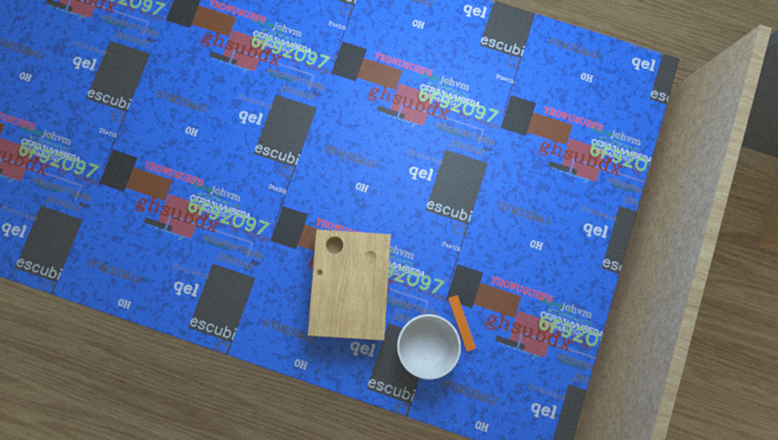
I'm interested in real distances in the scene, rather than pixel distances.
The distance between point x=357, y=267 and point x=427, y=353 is 20.5 cm.
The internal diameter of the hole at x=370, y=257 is 2.1 cm.
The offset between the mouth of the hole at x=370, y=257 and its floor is 0.7 cm.
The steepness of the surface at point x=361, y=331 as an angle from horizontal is 0 degrees.
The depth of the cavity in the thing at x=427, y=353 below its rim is 6.7 cm.
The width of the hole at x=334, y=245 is 3.0 cm.
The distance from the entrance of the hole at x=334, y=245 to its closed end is 3.4 cm.
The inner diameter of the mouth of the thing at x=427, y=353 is 10.1 cm.
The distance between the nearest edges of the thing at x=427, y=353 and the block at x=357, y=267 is 2.3 cm.
